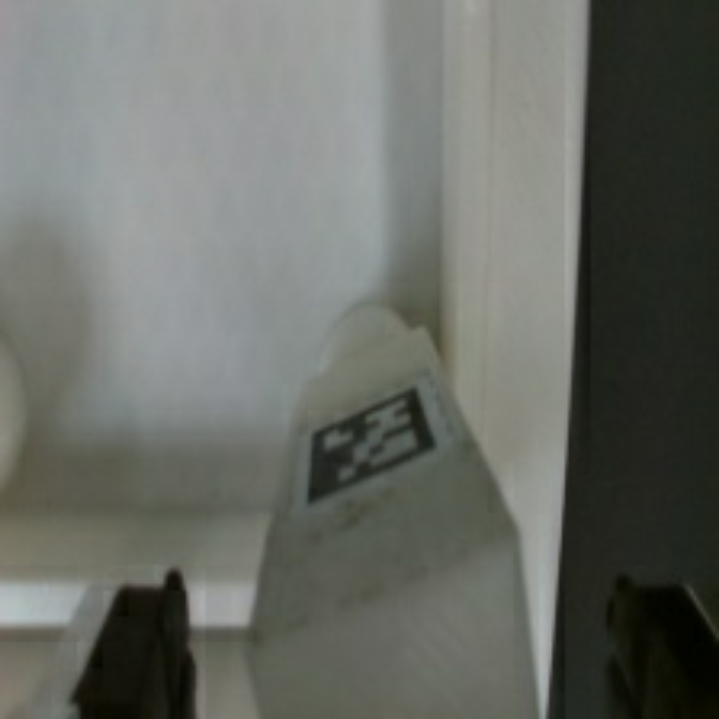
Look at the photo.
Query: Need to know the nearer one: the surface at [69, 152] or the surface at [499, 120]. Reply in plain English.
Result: Between the surface at [69, 152] and the surface at [499, 120], the one that comes first in depth is the surface at [499, 120].
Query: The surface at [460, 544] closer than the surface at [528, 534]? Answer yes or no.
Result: Yes.
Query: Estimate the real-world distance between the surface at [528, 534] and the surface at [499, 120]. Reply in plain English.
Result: The distance of the surface at [528, 534] from the surface at [499, 120] is about 5.6 cm.
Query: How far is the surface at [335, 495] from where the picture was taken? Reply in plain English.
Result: The camera is separated from the surface at [335, 495] by 7.9 cm.
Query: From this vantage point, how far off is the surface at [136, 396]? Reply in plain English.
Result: The camera depth at the surface at [136, 396] is 14.3 cm.
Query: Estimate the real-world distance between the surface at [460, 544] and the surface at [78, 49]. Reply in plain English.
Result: The distance separating the surface at [460, 544] and the surface at [78, 49] is roughly 12.4 cm.
